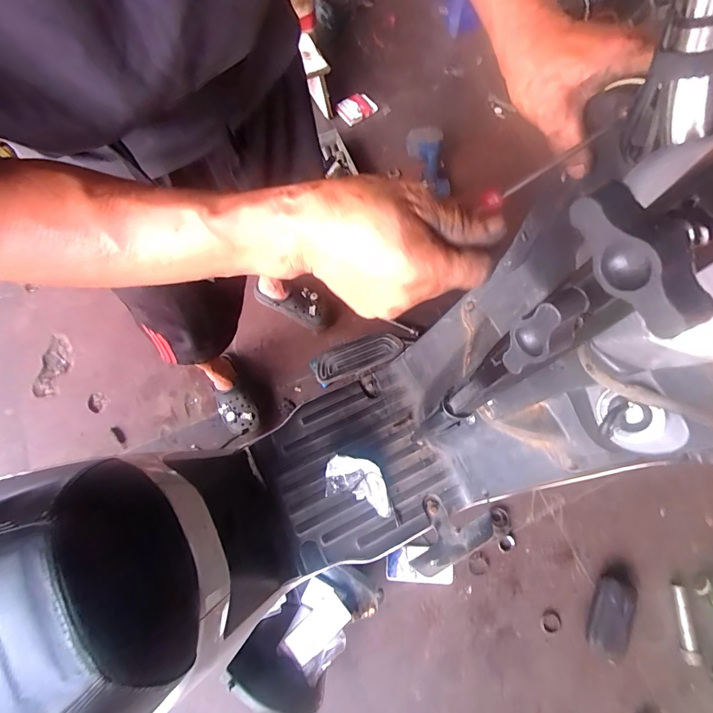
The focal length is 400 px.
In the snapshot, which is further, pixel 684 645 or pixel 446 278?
pixel 684 645

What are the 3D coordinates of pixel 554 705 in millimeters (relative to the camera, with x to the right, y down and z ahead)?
(433, 763, 868)

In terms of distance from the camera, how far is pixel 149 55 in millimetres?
241

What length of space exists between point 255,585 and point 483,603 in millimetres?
634

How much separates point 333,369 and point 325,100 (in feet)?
3.796

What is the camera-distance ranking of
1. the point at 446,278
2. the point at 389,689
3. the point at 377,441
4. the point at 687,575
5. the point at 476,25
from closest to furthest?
the point at 446,278 < the point at 377,441 < the point at 389,689 < the point at 687,575 < the point at 476,25

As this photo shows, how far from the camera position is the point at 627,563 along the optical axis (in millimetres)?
1001

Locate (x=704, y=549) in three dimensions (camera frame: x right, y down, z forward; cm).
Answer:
(88.9, 49.3, 101.3)

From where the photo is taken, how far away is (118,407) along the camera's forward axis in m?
1.065

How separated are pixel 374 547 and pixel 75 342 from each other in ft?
3.071

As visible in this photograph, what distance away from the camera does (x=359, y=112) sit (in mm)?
1408

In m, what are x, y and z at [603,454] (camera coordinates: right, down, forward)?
(0.332, 0.132, 0.534)

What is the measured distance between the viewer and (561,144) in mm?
289

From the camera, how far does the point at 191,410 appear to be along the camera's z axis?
107.6 centimetres

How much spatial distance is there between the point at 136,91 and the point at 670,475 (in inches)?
55.00

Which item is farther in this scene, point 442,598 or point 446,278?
point 442,598

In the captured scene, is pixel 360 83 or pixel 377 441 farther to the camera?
pixel 360 83

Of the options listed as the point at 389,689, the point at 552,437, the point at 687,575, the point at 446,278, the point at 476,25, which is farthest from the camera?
the point at 476,25

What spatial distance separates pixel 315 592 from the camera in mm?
962

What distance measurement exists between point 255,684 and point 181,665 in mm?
619

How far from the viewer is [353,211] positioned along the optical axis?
21.5 centimetres

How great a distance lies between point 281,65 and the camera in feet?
1.535

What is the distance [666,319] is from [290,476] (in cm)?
72.2
